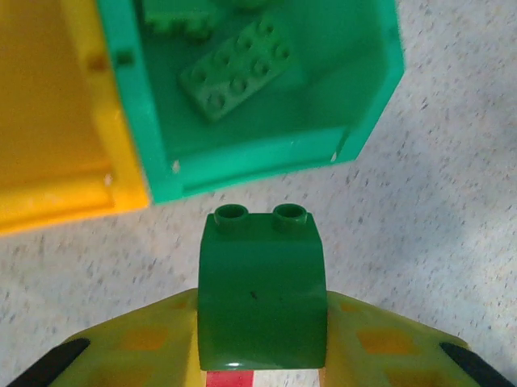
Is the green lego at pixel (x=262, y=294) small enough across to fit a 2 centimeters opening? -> no
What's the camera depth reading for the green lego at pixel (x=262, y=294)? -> approx. 7.7 centimeters
